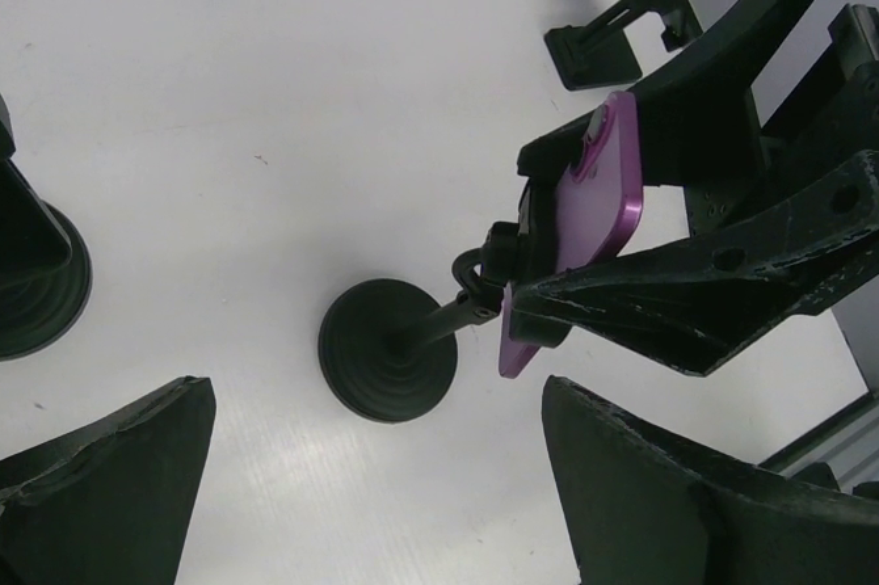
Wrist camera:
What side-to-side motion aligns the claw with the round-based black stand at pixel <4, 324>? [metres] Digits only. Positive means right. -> -0.234
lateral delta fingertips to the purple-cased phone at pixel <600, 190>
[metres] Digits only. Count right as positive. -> +0.085
